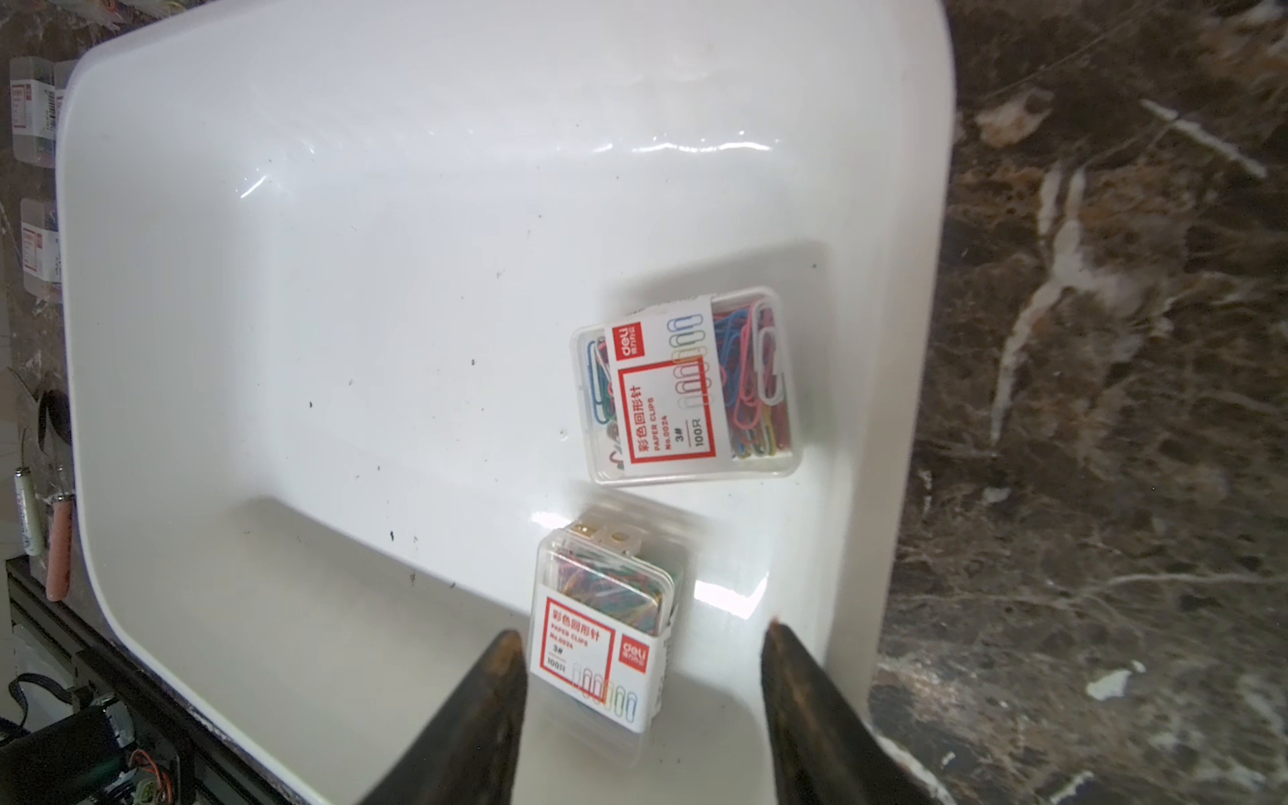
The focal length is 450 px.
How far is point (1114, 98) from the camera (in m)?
0.115
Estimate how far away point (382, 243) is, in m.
0.213
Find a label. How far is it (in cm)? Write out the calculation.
Location: (664, 367)
Opposite edges: (613, 397), (721, 382)
Span in pixels = √((721 - 613)² + (397 - 382)²) = 109 px
True span ≈ 3.5 cm
Distance from the camera = focal length × true span / span in pixels = 450 × 3.5 / 109 = 14.4 cm
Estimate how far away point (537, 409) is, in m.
0.185
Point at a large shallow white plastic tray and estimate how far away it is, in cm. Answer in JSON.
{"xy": [364, 194], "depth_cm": 21.5}
